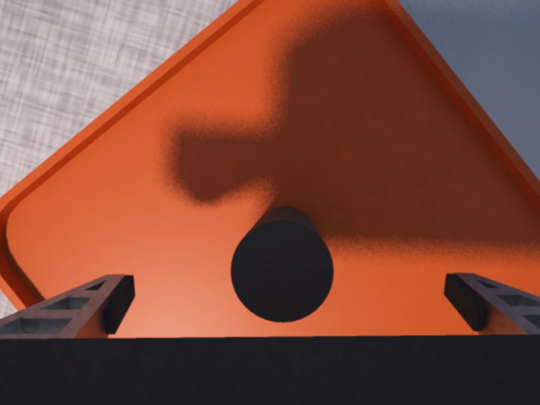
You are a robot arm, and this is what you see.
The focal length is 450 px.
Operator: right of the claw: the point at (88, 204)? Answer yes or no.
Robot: No.
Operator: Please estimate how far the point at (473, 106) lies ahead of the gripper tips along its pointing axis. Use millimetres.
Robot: 43 millimetres or so.
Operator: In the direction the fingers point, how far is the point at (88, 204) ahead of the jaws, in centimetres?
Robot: Something like 5.1 centimetres.
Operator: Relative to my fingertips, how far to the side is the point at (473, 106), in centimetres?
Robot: About 6.3 centimetres right.
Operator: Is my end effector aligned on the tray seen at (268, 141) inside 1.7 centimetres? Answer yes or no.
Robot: No.
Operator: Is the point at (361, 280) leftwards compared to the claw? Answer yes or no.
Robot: No.
